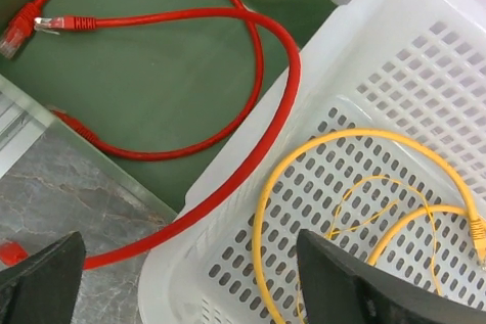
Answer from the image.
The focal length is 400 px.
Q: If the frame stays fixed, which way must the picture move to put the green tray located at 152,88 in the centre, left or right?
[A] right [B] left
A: [A]
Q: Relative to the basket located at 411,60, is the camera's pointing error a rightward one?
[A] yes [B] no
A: [B]
